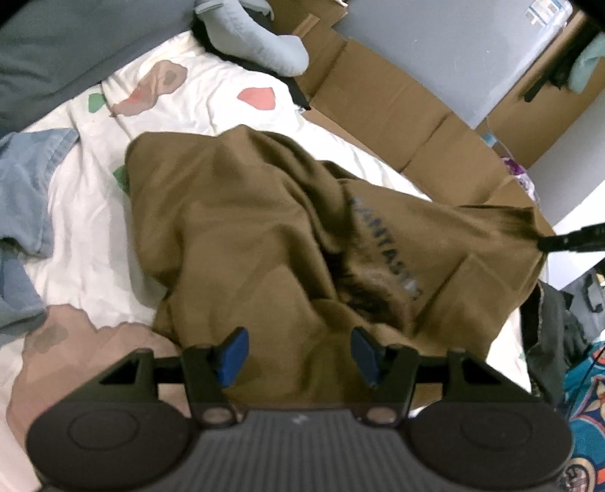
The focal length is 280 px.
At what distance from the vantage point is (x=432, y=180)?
64.2 centimetres

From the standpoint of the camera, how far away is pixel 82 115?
253 mm

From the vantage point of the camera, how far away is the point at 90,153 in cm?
23.2

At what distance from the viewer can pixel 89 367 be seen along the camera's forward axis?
153 millimetres

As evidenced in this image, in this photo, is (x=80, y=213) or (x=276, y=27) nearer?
(x=80, y=213)

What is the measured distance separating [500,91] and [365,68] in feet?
1.091

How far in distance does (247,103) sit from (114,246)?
30.3 centimetres

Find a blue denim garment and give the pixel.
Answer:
[22,197]

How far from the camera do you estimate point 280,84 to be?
443 mm

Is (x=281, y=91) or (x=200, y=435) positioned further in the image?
(x=281, y=91)

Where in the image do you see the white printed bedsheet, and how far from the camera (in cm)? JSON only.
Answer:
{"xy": [87, 235], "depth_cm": 20.1}

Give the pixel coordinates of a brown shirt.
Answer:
(264, 235)

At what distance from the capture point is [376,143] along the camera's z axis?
0.646m

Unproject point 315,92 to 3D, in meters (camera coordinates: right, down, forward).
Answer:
(0.029, -0.425, 0.620)

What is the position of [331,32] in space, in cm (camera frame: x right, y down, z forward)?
(6.1, -52.5, 48.6)

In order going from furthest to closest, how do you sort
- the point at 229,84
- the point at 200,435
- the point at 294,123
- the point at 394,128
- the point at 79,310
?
the point at 394,128 > the point at 294,123 > the point at 229,84 > the point at 79,310 > the point at 200,435

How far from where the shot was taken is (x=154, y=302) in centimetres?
21.0

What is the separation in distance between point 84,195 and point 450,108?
71.8 centimetres

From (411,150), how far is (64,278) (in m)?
0.704

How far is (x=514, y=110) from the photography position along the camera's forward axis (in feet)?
1.974
